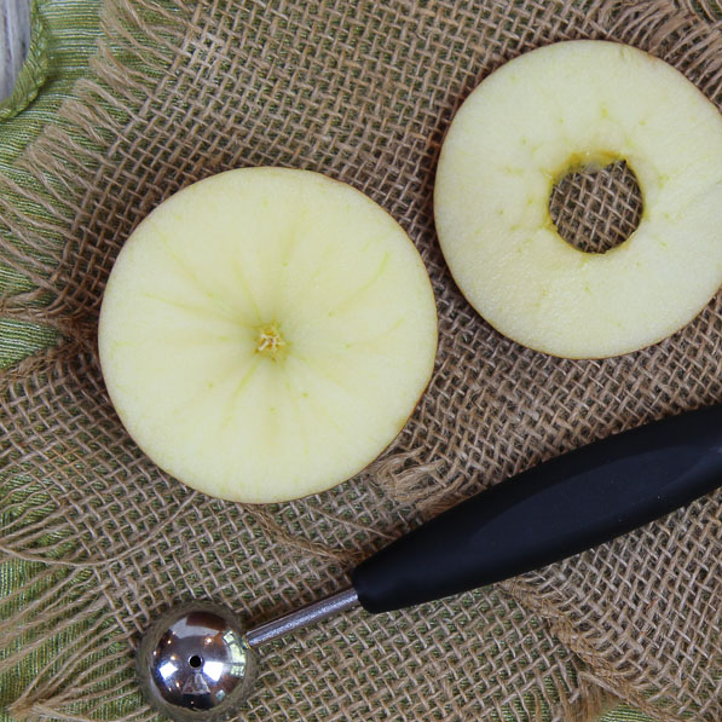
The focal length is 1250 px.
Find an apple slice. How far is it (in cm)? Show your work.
Location: (266, 333)
Opposite edges: (133, 437), (402, 231)
Apparent size = √((402 - 133)² + (437 - 231)²) = 339 px
Real size ≈ 7.3 cm
Distance from the camera = focal length · real size / apparent size = 1250 · 7.3 / 339 = 26.9 cm
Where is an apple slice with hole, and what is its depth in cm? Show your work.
Location: (584, 136)
Opposite edges: (562, 44), (613, 353)
Apparent size = √((613 - 562)² + (353 - 44)²) = 313 px
Real size ≈ 7.1 cm
Distance from the camera = focal length · real size / apparent size = 1250 · 7.1 / 313 = 28.4 cm
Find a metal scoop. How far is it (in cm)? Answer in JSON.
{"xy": [554, 510], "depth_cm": 27.9}
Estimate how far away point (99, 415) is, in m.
0.294
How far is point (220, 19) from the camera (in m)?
0.294
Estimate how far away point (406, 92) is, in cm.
29.5
